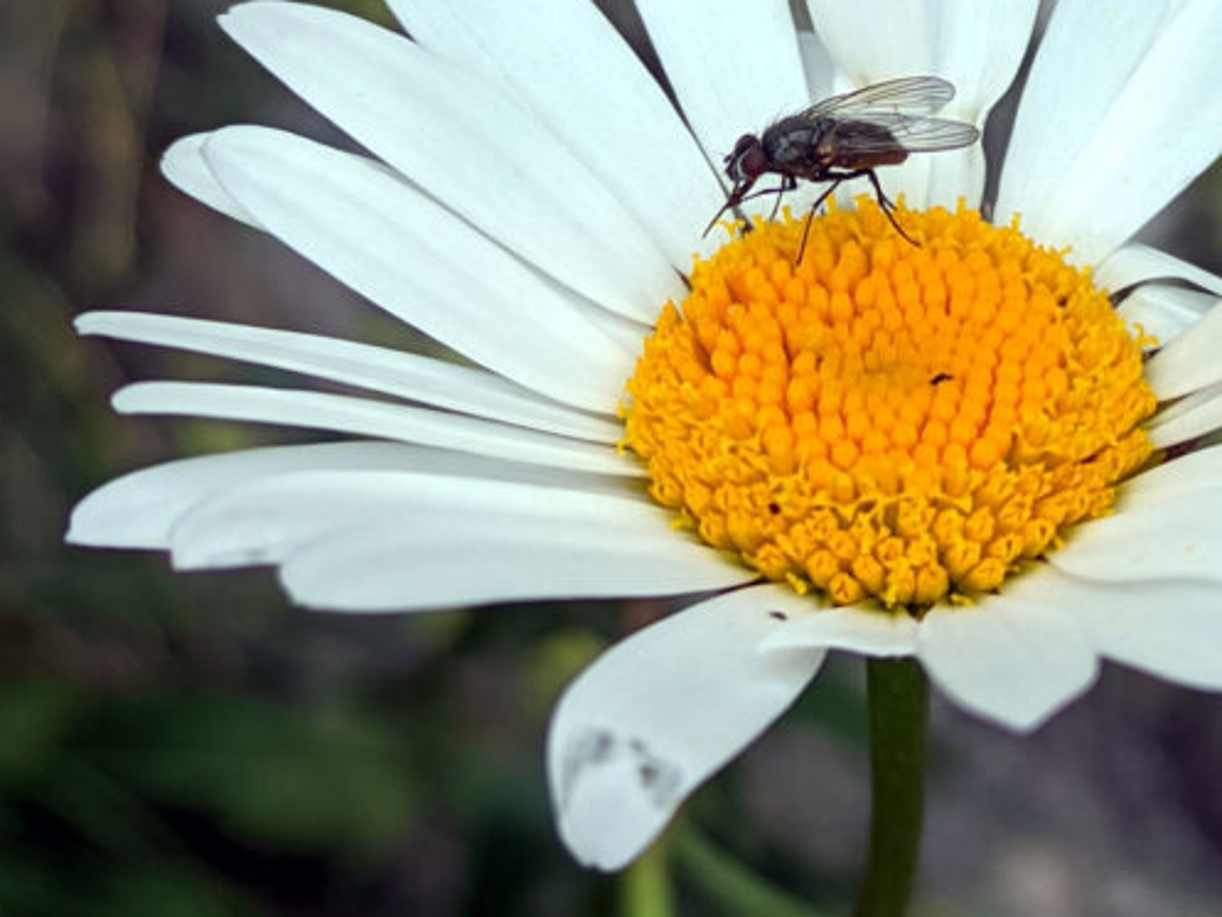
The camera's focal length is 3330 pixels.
**What is the true 3D distance from the white petal at (443,537) to the daisy flower at (876,333)? No need to be exact. Tell me briefly.**
Approximately 2 cm.

**Find the distance between the flower disc floret at (891,401) and the fly at (844,146). No need to be exact. Answer in a sentence.**
It's about 1 cm.

**Could a parallel gripper set to 3.3 cm close around the flower disc floret? Write 1 for yes and 0 for no.**
1

